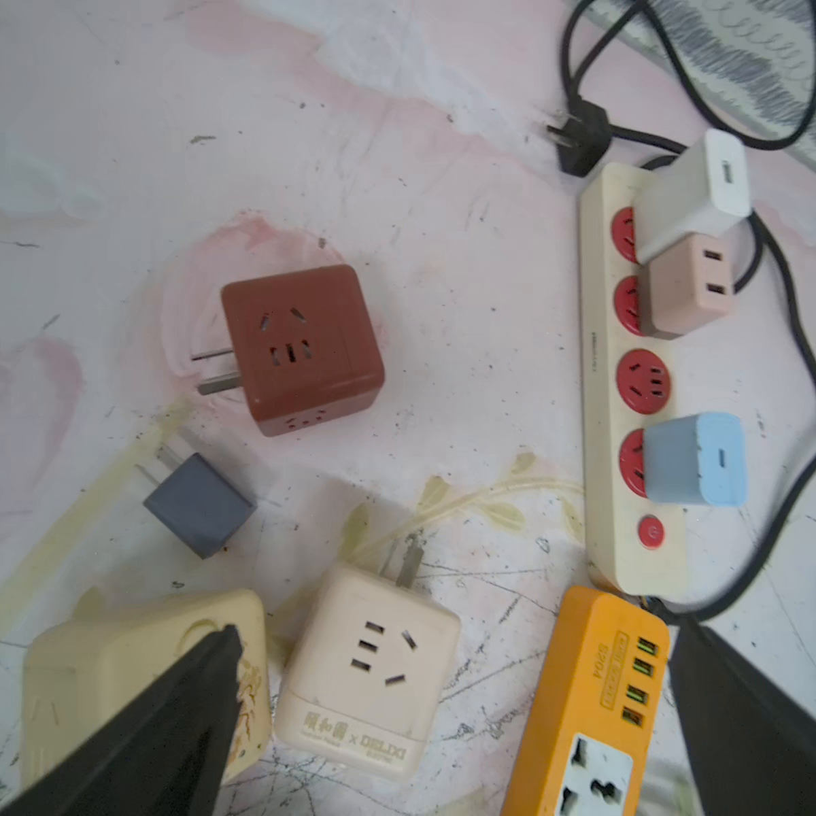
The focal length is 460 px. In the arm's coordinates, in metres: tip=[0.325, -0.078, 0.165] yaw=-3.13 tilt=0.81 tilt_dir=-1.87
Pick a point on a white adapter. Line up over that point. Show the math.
White adapter: at (366, 678)
Spot straight below the gripper: (388, 604)
Error right in the image ~ -0.007 m
Error up in the image ~ -0.024 m
Image right, in the arm's axes = (cos(yaw), sin(yaw)) = (cos(-3.13), sin(-3.13)) = (-1.000, -0.012)
Image up, in the arm's axes = (-sin(yaw), cos(yaw)) = (0.012, -1.000)
Move = error right * image right + error up * image up = -0.007 * (-1.000, -0.012) + (-0.024) * (0.012, -1.000) = (0.007, 0.024) m
Target = tip + move = (0.325, -0.078) + (0.007, 0.024) = (0.332, -0.054) m
Distance to move = sqrt(0.007**2 + 0.024**2) = 0.025 m
Lined up to begin with (within 0.02 m)? 0.025 >= 0.02, so no
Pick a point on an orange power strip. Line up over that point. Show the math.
Orange power strip: at (579, 769)
Spot straight below the gripper: (388, 604)
Error right in the image ~ 0.096 m
Error up in the image ~ -0.073 m
Image right, in the arm's axes = (cos(yaw), sin(yaw)) = (cos(-3.13), sin(-3.13)) = (-1.000, -0.012)
Image up, in the arm's axes = (-sin(yaw), cos(yaw)) = (0.012, -1.000)
Move = error right * image right + error up * image up = 0.096 * (-1.000, -0.012) + (-0.073) * (0.012, -1.000) = (-0.097, 0.072) m
Target = tip + move = (0.325, -0.078) + (-0.097, 0.072) = (0.228, -0.006) m
Distance to move = sqrt((-0.097)**2 + 0.072**2) = 0.121 m
Lined up to begin with (within 0.02 m)? 0.121 >= 0.02, so no
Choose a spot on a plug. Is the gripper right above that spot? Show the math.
Plug: at (583, 140)
Spot straight below the gripper: (388, 604)
Error right in the image ~ 0.122 m
Error up in the image ~ 0.260 m
Image right, in the arm's axes = (cos(yaw), sin(yaw)) = (cos(-3.13), sin(-3.13)) = (-1.000, -0.012)
Image up, in the arm's axes = (-sin(yaw), cos(yaw)) = (0.012, -1.000)
Move = error right * image right + error up * image up = 0.122 * (-1.000, -0.012) + 0.260 * (0.012, -1.000) = (-0.119, -0.261) m
Target = tip + move = (0.325, -0.078) + (-0.119, -0.261) = (0.206, -0.339) m
Distance to move = sqrt((-0.119)**2 + (-0.261)**2) = 0.287 m
Lined up (within 0.02 m)? 0.287 >= 0.02, so no
